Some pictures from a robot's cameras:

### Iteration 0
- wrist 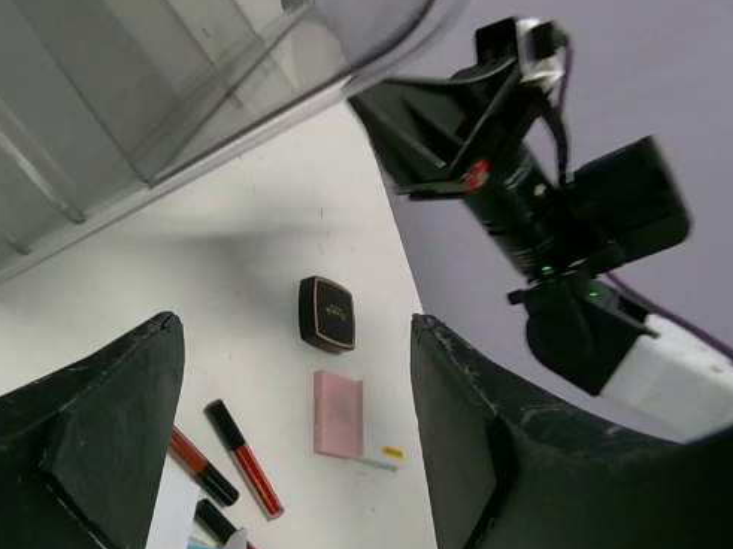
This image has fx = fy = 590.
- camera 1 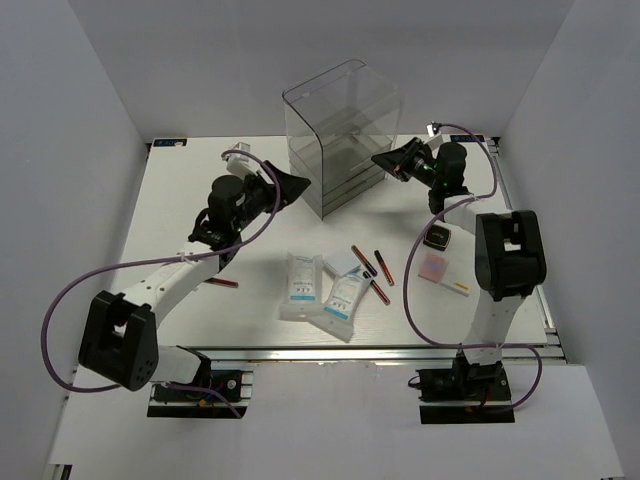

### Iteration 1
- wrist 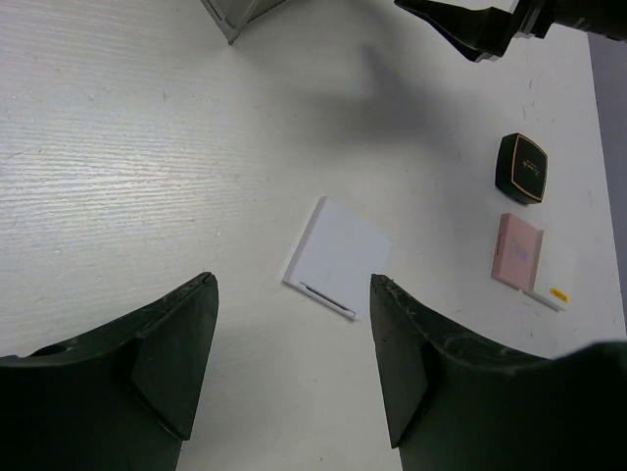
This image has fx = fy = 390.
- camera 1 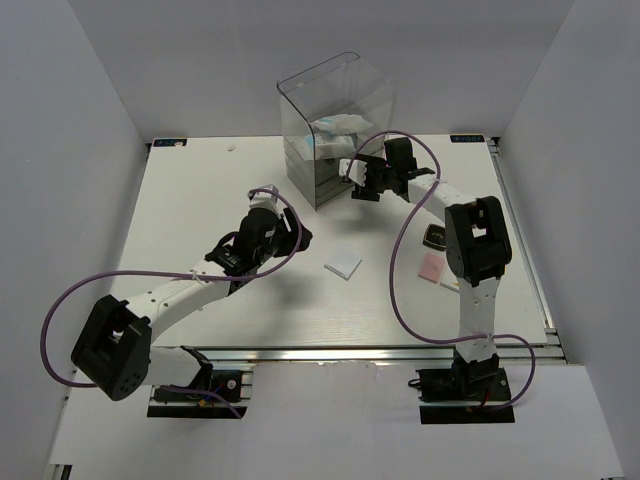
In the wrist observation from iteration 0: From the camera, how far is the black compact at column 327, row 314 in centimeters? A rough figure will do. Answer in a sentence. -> The black compact at column 327, row 314 is at a depth of 56 cm.
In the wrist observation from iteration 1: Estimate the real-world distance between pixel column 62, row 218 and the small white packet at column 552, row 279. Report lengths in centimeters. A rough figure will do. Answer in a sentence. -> The real-world distance between pixel column 62, row 218 and the small white packet at column 552, row 279 is approximately 49 cm.
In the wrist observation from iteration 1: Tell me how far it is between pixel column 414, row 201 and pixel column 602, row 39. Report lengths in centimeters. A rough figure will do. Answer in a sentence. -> The real-world distance between pixel column 414, row 201 and pixel column 602, row 39 is approximately 50 cm.
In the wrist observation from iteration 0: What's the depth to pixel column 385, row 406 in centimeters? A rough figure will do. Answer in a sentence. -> The distance from the camera to pixel column 385, row 406 is 63 cm.
